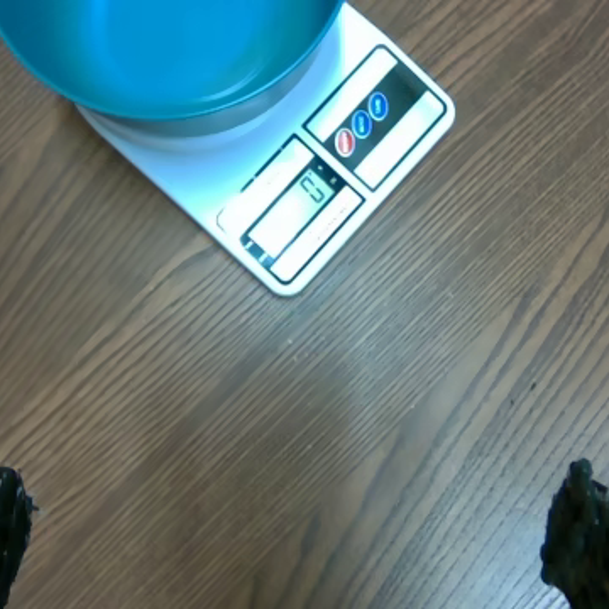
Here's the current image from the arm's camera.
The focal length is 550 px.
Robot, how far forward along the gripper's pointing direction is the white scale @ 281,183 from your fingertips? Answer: Looks like 23.9 centimeters.
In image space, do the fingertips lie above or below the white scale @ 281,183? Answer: The fingertips appear below the white scale @ 281,183 in the image.
